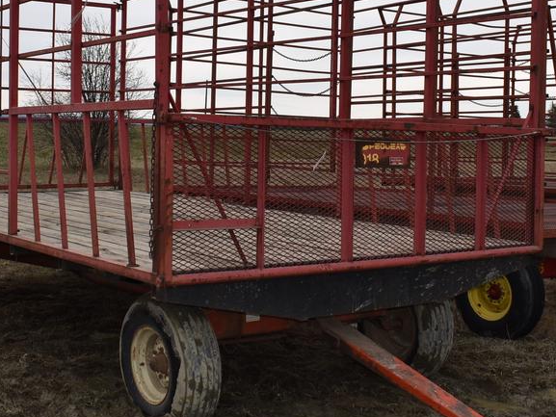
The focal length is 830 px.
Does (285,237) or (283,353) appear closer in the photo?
(285,237)

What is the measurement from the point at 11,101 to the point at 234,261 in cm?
204

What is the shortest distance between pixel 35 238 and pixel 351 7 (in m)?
3.26

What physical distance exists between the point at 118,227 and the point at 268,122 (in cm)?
215

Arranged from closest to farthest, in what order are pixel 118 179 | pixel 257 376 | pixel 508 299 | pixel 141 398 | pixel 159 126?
pixel 159 126
pixel 141 398
pixel 257 376
pixel 508 299
pixel 118 179

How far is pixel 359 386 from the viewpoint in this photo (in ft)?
17.5

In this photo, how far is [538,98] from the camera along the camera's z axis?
206 inches

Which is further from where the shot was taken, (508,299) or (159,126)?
(508,299)

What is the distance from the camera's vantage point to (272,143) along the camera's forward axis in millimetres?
4483

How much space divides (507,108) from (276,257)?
424 centimetres

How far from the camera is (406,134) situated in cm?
522

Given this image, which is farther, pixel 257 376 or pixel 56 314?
pixel 56 314

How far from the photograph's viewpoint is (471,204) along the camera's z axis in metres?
6.12

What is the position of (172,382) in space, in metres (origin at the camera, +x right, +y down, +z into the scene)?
(-0.53, 0.87, 4.22)

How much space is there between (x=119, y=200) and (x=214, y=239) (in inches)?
148

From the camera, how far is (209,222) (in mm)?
3961

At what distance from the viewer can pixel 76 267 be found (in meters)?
5.33

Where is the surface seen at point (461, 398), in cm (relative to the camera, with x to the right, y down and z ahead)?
(109, 112, 514)

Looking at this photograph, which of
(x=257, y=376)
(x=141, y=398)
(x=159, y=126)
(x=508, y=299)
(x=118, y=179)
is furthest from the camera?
(x=118, y=179)

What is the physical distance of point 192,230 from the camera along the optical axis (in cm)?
413

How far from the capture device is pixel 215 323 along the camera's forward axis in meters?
4.51

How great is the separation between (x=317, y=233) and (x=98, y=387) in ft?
5.38

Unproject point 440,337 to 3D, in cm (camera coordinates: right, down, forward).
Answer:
(102, 81, 542)
